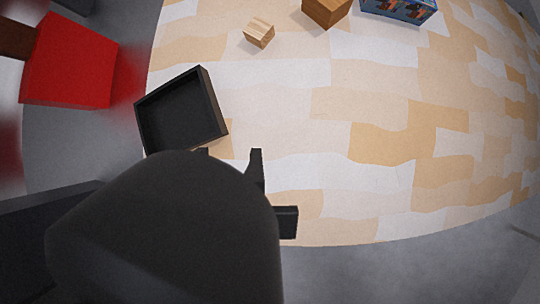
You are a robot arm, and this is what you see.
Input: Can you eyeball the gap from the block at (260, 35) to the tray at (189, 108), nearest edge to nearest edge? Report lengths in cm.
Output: approximately 7.2 centimetres
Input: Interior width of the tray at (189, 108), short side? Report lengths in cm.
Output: approximately 8.8 centimetres
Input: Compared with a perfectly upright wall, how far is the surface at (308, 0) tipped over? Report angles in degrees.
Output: approximately 1°
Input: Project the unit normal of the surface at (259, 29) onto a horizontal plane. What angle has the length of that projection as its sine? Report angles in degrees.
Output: approximately 0°
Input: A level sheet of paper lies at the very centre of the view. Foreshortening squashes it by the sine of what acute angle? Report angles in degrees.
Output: approximately 82°
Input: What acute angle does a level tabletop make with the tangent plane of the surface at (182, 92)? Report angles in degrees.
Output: approximately 0°
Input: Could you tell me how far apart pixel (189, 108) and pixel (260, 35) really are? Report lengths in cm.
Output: approximately 14.0 centimetres
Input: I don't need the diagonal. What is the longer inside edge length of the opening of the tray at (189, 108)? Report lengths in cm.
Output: approximately 11.5 centimetres
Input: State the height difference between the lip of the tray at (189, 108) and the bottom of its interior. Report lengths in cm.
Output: approximately 2.3 centimetres
